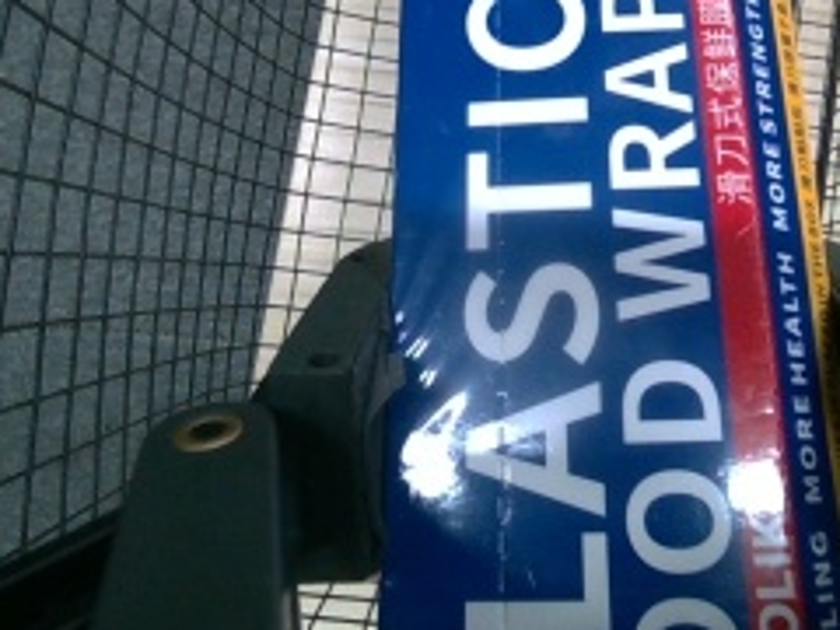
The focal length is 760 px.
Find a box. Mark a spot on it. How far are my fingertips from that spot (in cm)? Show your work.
Where the fingertips would meet: pixel (594, 288), depth ≈ 11.2 cm
Box: pixel (614, 484), depth ≈ 7.9 cm
Forward = object depth − fingertip depth = 7.9 − 11.2 = -3.3 cm
Right of the fingertips ≈ -0.1 cm
Down from the fingertips ≈ 1.9 cm
Distance = √(forward² + right² + down²) = √((-3.3)² + (-0.1)² + 1.9²) = 3.8 cm
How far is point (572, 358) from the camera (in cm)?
8.3
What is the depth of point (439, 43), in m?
0.094
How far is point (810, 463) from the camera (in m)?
0.079
